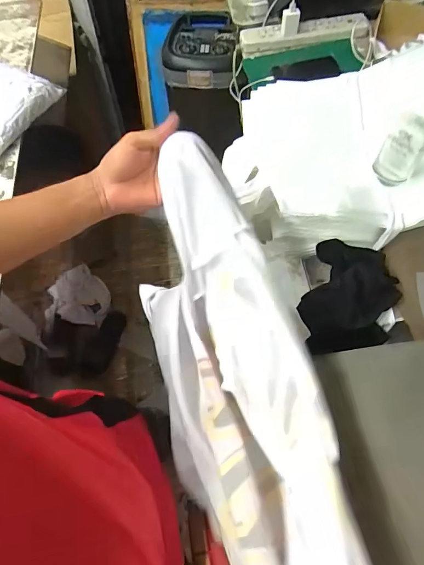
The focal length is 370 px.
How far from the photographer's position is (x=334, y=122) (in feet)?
2.466

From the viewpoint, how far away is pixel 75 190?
1.416 feet

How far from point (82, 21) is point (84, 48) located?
14.1cm

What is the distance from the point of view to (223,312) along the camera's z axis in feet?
1.617

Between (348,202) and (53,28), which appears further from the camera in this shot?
(53,28)

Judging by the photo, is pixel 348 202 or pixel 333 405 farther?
pixel 348 202

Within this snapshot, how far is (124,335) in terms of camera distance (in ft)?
4.695

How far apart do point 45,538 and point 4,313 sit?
3.077 feet

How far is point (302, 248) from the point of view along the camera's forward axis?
0.681 metres

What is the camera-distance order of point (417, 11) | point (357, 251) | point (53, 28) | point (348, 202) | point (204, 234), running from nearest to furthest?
point (204, 234), point (348, 202), point (357, 251), point (417, 11), point (53, 28)

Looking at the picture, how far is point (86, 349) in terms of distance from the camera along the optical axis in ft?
4.604

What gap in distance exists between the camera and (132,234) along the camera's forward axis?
5.452 ft

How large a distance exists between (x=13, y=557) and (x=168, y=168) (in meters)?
0.367

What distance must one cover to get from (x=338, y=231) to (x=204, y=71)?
0.778 m

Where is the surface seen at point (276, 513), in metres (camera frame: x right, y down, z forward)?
(0.079, 0.280, 0.446)

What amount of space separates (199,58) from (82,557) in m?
1.229

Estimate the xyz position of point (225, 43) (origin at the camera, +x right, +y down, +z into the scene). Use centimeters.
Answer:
(4.3, -73.2, 112.8)

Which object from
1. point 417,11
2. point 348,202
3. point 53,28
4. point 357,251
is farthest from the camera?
point 53,28

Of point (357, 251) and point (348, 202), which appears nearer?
point (348, 202)

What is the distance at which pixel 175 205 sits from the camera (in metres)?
0.451

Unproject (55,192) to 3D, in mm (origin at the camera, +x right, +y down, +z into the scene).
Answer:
(-181, -104, 425)

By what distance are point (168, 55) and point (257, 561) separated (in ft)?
4.262

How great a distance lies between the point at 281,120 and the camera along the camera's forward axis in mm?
743
